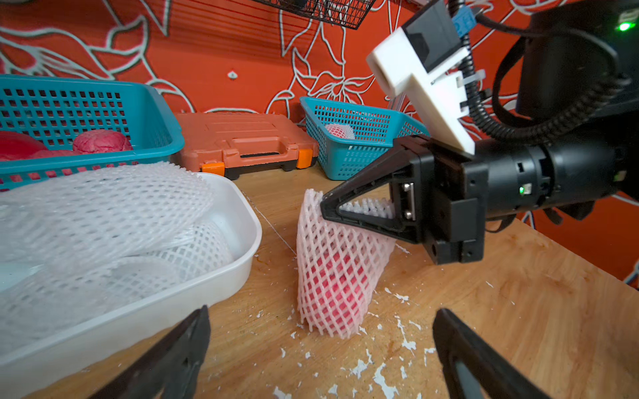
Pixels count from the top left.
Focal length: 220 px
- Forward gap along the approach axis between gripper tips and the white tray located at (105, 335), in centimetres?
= 3.8
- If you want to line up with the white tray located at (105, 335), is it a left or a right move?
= left
